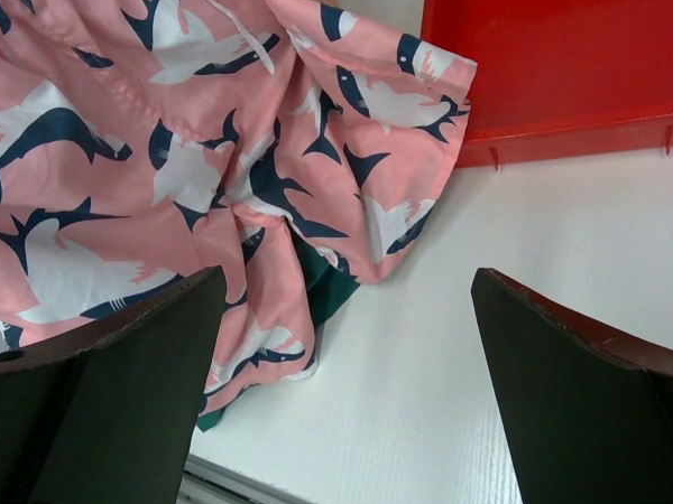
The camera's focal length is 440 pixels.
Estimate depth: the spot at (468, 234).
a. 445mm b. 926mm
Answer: a
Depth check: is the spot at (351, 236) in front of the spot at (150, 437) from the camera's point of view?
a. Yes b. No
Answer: b
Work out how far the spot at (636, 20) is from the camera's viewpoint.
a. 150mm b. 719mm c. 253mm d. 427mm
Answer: d
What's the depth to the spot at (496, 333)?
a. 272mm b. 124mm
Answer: b
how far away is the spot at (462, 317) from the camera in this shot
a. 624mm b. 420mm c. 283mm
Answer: b
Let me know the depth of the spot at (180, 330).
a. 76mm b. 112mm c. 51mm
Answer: b
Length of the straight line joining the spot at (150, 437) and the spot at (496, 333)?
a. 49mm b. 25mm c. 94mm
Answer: c
